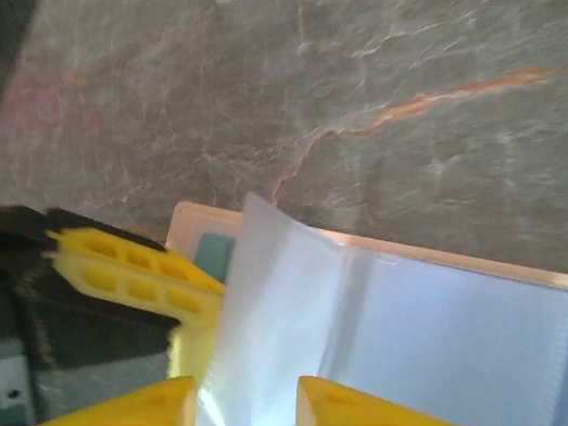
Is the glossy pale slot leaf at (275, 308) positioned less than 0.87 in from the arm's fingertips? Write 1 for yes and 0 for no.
0
